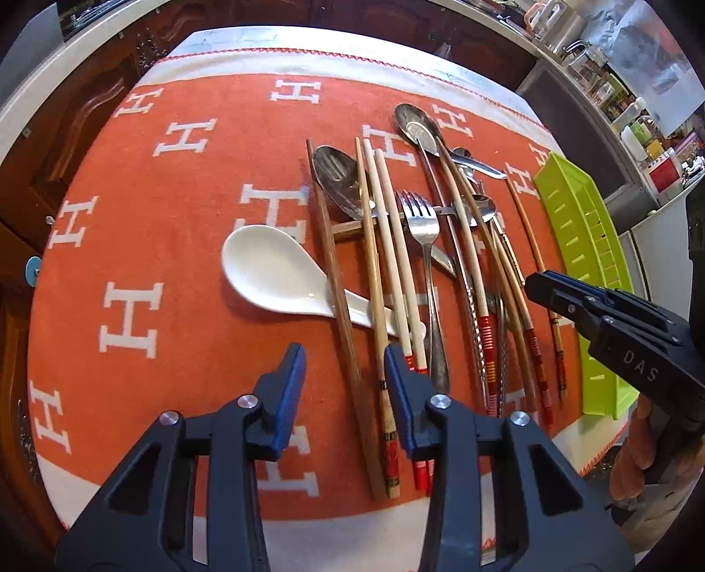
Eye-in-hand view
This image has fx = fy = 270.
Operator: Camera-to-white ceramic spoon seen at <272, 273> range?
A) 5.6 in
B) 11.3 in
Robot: A
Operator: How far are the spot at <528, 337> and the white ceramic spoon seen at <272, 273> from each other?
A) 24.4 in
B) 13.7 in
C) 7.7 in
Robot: C
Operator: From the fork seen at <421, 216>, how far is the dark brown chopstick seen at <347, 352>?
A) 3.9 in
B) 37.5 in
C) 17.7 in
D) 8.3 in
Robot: A
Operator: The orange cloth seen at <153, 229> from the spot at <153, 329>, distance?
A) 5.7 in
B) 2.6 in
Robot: B
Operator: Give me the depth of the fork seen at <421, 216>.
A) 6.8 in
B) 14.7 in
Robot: A
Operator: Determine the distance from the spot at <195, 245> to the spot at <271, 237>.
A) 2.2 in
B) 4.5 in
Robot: A
